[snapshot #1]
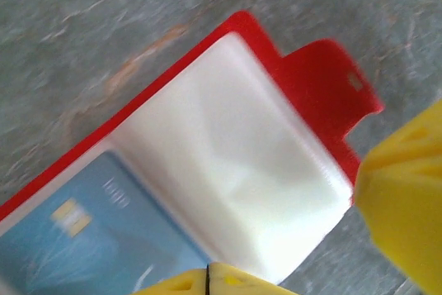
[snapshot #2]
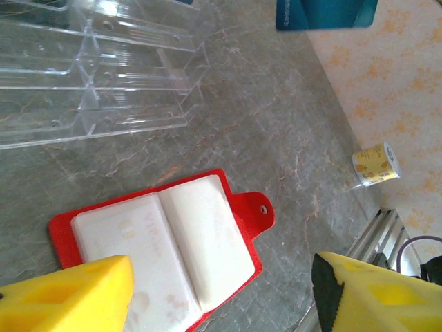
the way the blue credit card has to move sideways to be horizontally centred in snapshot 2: left.
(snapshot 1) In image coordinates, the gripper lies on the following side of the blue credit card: right.
